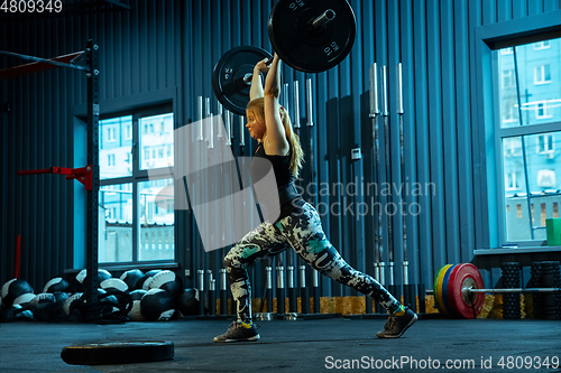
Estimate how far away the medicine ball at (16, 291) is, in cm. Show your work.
Endpoints: (2, 301), (30, 284)
Actual size ≈ 33.8 cm
Size in the image = √((30 − 2)² + (301 − 284)²) = 33 px
Focal length ≈ 650 px
Distance from the camera = focal length × actual size / size in the image = 650 × 33.8 / 33 = 665.8 cm
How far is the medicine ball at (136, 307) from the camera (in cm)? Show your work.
Endpoints: (138, 289), (135, 320)
Actual size ≈ 28.2 cm
Size in the image = √((138 − 135)² + (320 − 289)²) = 31 px
Distance from the camera = focal length × actual size / size in the image = 650 × 28.2 / 31 = 591.3 cm
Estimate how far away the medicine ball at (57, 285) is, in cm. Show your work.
Endpoints: (43, 288), (68, 285)
Actual size ≈ 26.4 cm
Size in the image = √((68 − 43)² + (288 − 285)²) = 25 px
Distance from the camera = focal length × actual size / size in the image = 650 × 26.4 / 25 = 686.4 cm
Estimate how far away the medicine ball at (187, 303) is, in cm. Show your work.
Endpoints: (187, 288), (187, 315)
Actual size ≈ 25.7 cm
Size in the image = 315 − 288 = 27 px
Distance from the camera = focal length × actual size / size in the image = 650 × 25.7 / 27 = 618.7 cm
